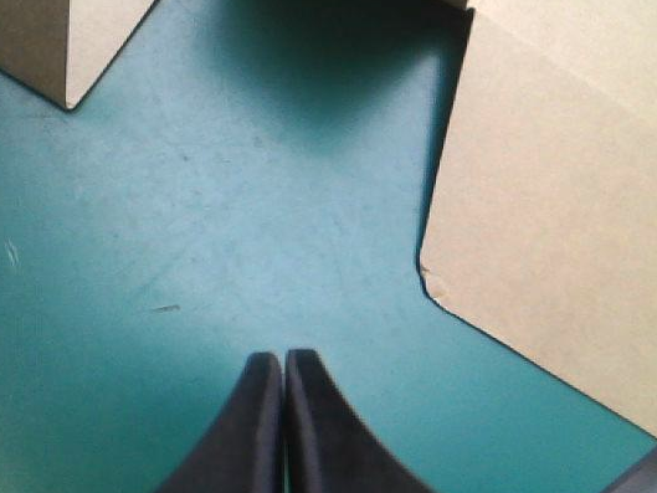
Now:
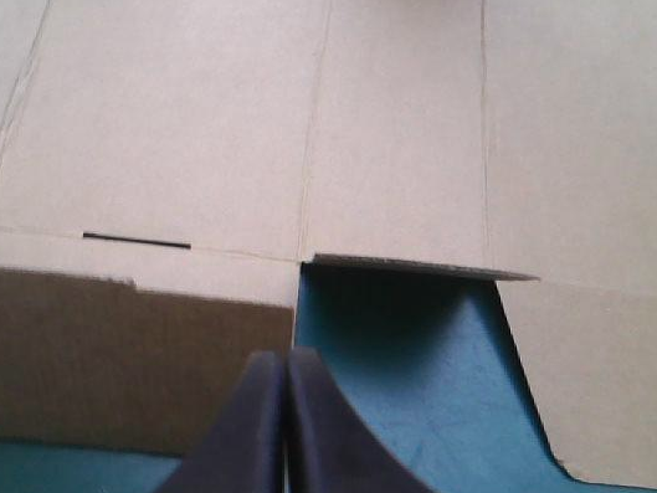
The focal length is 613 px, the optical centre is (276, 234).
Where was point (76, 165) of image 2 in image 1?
out of view
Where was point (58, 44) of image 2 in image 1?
out of view
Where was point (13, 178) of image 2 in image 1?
out of view
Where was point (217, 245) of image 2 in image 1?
out of view
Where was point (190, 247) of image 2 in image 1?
out of view
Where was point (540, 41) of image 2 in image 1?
out of view
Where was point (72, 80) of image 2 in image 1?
out of view
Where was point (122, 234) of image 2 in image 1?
out of view
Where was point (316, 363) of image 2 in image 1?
on the gripper
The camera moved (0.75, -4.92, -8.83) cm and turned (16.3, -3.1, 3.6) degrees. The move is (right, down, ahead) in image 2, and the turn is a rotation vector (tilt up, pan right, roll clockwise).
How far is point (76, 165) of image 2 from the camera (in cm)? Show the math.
In image 1: out of view, so can't triangulate
Depth by eye ≈ 35.3 cm
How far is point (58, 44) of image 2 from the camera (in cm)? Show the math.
In image 1: out of view, so can't triangulate
Depth by eye ≈ 39.5 cm
